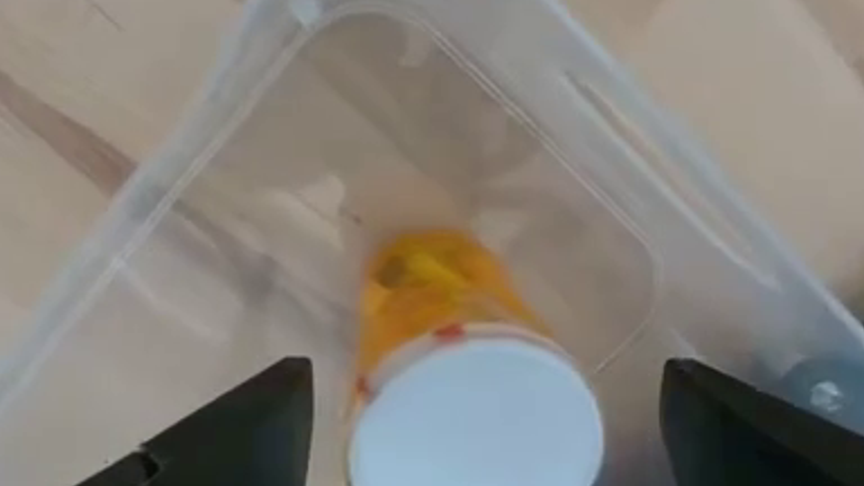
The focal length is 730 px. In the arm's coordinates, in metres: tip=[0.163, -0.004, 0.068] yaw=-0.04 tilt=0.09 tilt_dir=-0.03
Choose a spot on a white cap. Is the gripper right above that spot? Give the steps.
White cap: at (473, 457)
Going straight down, the gripper lands at: (479, 332)
Error right in the image ≈ -0.001 m
Error up in the image ≈ -0.023 m
Image right, in the arm's axes = (cos(yaw), sin(yaw)) = (cos(-0.04), sin(-0.04)) = (0.999, -0.040)
Image up, in the arm's axes = (-sin(yaw), cos(yaw)) = (0.040, 0.999)
Move = error right × image right + error up × image up = -0.001 × (0.999, -0.040) + (-0.023) × (0.040, 0.999) = (-0.002, -0.023) m
New position = tip + move = (0.163, -0.004) + (-0.002, -0.023) = (0.161, -0.027) m
Length of the move = √((-0.002)² + (-0.023)²) = 0.023 m
Lined up (within 0.02 m)? 0.023 ≥ 0.02, so no
